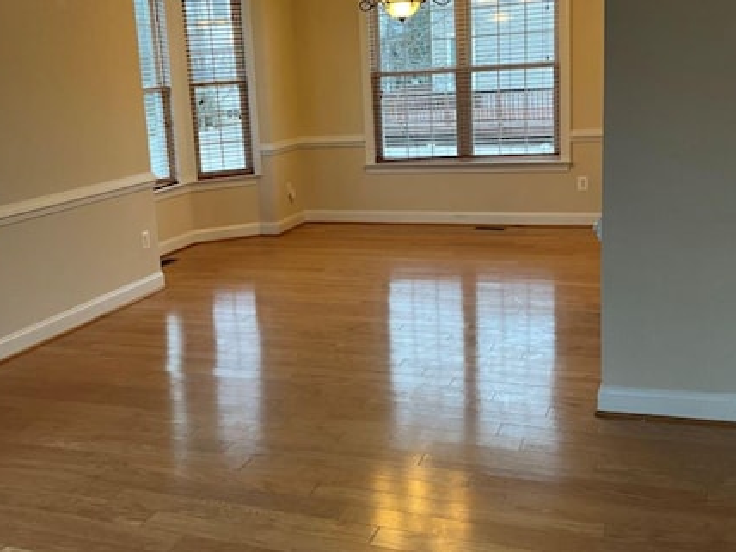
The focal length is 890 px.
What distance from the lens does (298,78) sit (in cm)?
805

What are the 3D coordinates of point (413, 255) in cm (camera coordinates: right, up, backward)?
(34, 16, -680)

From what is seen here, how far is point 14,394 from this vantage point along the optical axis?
162 inches

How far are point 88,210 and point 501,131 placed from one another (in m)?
3.84

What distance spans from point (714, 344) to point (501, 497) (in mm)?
1095

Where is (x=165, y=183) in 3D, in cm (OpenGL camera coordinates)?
(-164, 75, -714)

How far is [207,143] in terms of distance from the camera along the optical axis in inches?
295

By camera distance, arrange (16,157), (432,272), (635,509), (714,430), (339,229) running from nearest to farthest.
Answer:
(635,509) → (714,430) → (16,157) → (432,272) → (339,229)

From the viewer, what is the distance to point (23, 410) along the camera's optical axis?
3.91 metres

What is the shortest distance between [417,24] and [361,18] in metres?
0.49

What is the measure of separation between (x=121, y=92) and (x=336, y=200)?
3.16 m

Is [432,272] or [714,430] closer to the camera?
[714,430]

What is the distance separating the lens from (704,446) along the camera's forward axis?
3.35 meters

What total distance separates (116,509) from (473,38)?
18.3ft

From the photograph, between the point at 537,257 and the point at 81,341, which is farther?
the point at 537,257

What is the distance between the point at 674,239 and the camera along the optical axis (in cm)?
342

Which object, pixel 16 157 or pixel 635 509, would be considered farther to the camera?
pixel 16 157

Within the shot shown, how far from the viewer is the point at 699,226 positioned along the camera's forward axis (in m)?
3.38

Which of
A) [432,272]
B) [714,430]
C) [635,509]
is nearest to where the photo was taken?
[635,509]

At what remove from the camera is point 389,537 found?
2773 millimetres

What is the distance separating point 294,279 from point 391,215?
213 centimetres

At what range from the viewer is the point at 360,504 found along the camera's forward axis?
298 cm

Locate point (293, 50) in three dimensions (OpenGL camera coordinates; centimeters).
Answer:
(-68, 203, -795)
